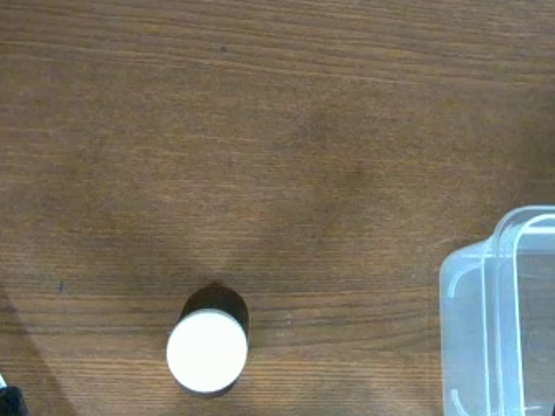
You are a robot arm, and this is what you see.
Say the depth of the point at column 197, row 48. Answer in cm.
I'd say 34.3 centimetres.

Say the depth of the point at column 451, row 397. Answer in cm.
I'd say 31.1 centimetres.

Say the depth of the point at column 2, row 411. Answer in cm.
I'd say 8.7 centimetres.

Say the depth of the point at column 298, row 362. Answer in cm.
I'd say 31.0 centimetres.

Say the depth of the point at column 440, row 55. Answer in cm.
I'd say 35.6 centimetres.

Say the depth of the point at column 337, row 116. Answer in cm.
I'd say 34.2 centimetres.

